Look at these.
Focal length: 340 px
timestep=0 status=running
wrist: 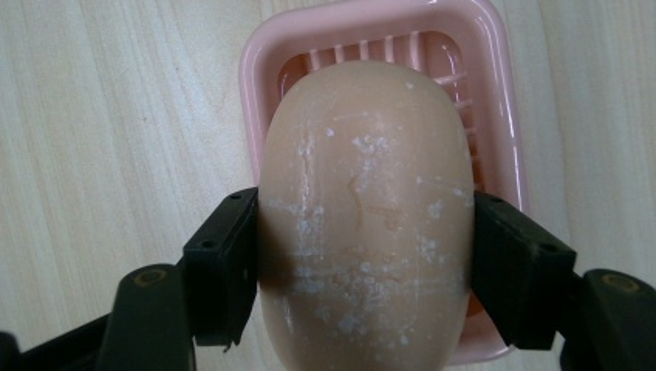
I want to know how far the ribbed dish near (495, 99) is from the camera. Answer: 0.099 meters
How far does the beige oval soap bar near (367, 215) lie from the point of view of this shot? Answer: 0.072 meters
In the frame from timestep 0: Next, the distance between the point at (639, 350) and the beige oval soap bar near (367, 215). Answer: 0.047 meters
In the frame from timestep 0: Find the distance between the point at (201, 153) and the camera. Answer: 0.141 meters
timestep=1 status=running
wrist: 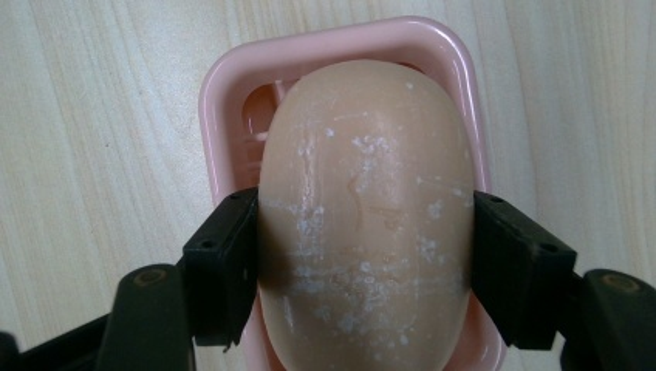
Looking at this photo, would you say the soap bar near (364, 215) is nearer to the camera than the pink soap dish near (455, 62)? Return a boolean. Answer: true
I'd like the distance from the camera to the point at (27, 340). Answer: 0.143 meters
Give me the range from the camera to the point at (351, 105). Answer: 0.073 meters
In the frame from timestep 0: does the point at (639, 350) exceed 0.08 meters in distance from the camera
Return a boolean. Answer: false
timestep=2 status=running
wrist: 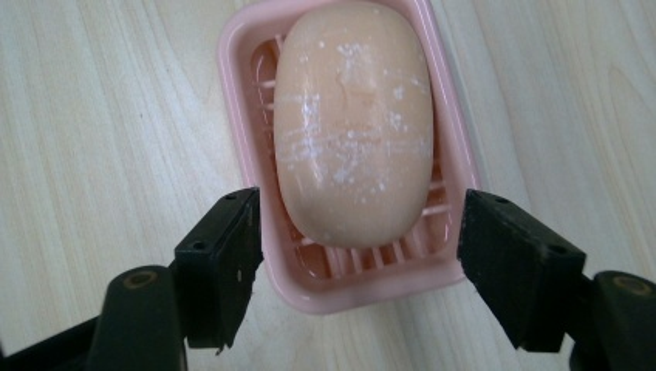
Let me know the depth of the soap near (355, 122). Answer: 0.108 meters
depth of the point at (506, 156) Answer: 0.152 meters
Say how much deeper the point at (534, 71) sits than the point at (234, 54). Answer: 0.028 meters
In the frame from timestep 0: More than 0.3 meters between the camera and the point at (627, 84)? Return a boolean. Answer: false
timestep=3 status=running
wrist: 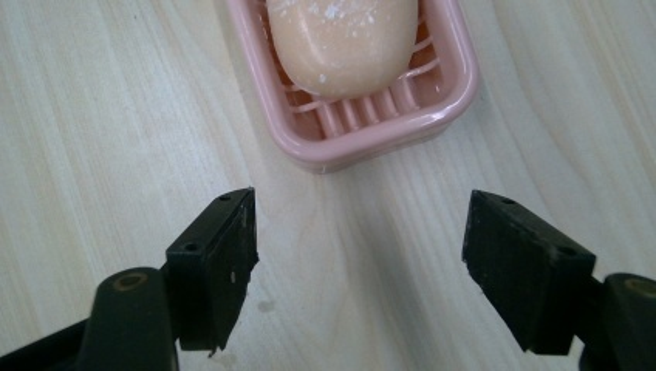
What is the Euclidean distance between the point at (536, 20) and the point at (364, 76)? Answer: 0.101 meters
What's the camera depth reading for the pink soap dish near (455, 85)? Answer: 0.123 meters
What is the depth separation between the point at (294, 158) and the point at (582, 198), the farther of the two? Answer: 0.028 meters
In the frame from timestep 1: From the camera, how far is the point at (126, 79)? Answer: 0.132 meters
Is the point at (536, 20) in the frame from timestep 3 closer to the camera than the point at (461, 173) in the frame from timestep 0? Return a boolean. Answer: false
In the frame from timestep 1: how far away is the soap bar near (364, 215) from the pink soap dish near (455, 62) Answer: 0.054 meters
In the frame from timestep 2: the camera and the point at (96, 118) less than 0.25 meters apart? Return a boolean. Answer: true
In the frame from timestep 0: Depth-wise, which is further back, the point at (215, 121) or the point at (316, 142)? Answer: the point at (215, 121)
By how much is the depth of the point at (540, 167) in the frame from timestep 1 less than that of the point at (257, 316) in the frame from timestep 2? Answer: 0.026 meters
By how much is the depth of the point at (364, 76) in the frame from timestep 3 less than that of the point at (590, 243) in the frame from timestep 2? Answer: 0.031 meters
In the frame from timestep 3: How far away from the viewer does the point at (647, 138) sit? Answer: 0.153 meters
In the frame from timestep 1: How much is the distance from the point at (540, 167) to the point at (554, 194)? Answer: 0.012 meters
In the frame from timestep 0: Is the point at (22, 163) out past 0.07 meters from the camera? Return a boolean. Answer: true
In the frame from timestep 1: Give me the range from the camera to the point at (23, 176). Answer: 0.137 meters
